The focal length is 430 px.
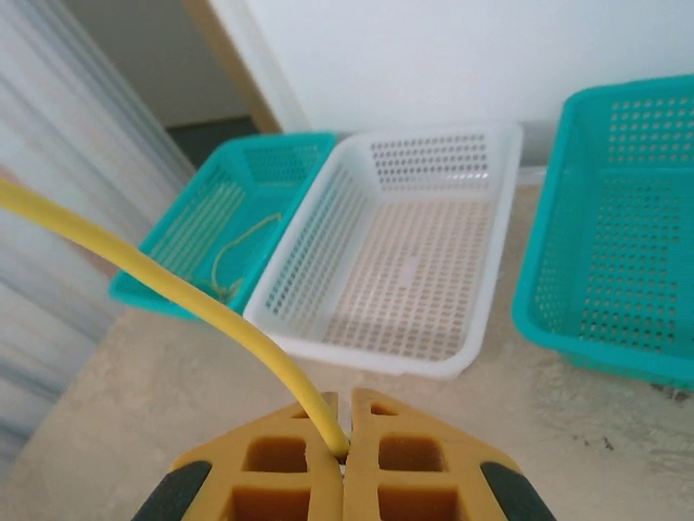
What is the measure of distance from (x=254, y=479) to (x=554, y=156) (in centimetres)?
48.5

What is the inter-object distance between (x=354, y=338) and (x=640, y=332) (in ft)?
0.986

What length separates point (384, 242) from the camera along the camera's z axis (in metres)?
0.613

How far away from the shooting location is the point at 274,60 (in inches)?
27.99

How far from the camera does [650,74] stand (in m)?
0.502

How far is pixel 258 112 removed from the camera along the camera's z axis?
2.656 feet

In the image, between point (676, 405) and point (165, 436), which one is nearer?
point (676, 405)

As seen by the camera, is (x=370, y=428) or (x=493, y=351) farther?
(x=493, y=351)

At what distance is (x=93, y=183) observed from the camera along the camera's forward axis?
0.772 m

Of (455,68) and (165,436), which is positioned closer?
(165,436)

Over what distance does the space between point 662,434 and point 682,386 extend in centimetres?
4.4

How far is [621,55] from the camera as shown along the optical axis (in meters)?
0.499

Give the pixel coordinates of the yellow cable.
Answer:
(185,284)

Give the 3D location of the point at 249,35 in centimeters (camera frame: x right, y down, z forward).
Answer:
(-15.2, -35.9, 68.5)

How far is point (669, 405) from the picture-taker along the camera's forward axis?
367 mm

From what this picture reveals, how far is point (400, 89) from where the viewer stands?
2.155ft

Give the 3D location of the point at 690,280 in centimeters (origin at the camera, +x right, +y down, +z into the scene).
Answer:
(34.4, 2.3, 42.1)

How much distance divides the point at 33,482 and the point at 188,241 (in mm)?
401
